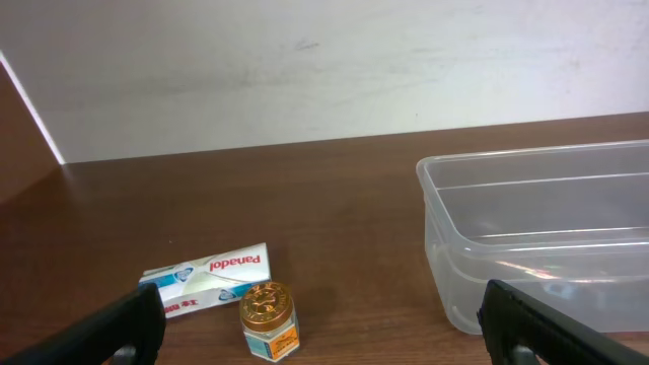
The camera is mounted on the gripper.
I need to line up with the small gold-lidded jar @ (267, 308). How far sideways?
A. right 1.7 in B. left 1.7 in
B.
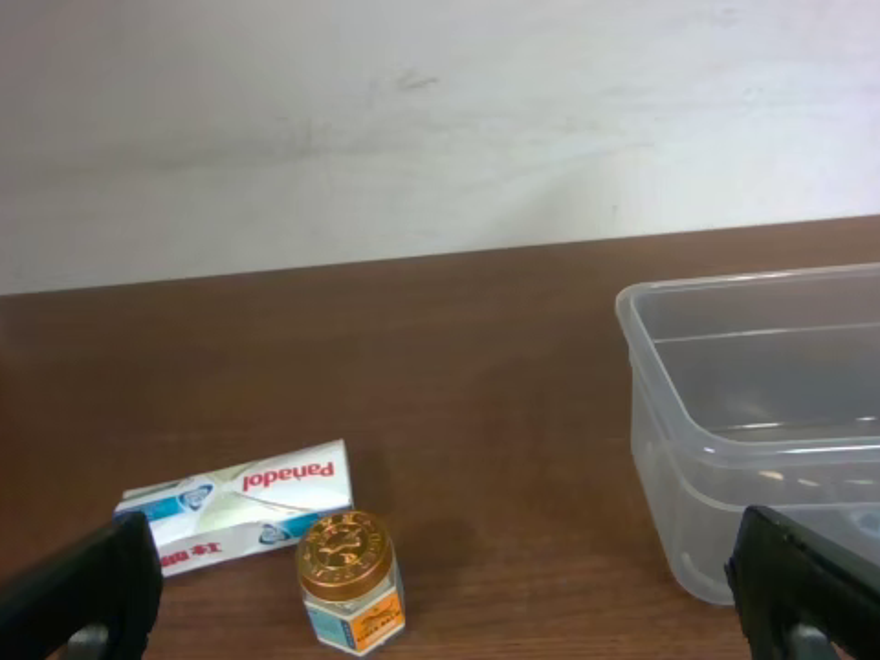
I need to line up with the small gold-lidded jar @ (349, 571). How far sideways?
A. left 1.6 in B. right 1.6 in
A.
